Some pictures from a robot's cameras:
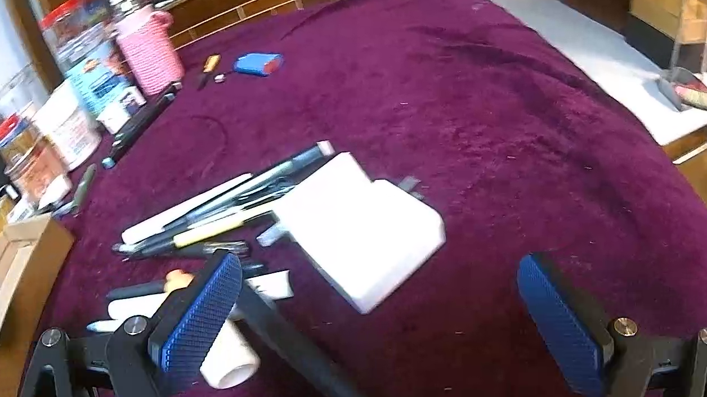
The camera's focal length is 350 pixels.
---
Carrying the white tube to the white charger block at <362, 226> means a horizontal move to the right in the frame.
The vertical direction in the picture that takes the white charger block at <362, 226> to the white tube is down.
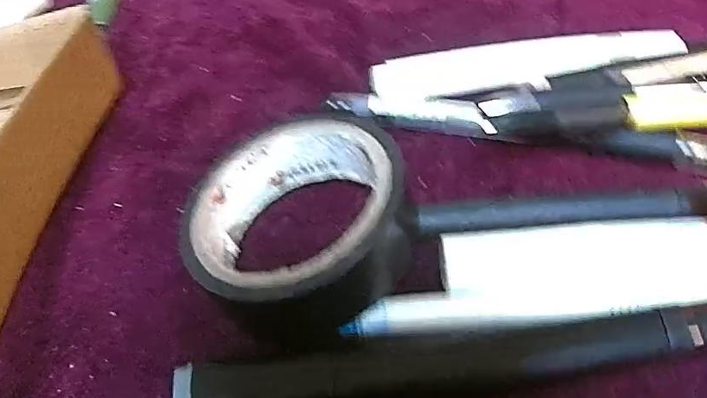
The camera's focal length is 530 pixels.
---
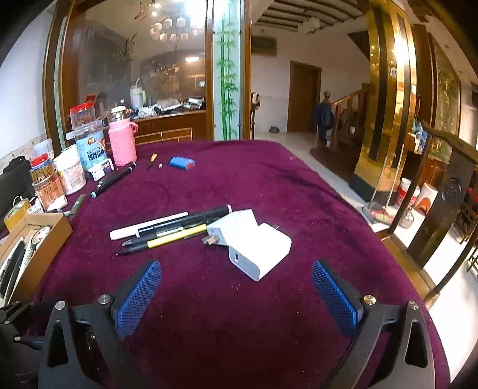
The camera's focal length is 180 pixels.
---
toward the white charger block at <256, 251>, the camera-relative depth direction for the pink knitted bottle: closer
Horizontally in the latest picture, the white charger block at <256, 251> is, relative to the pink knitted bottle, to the right.
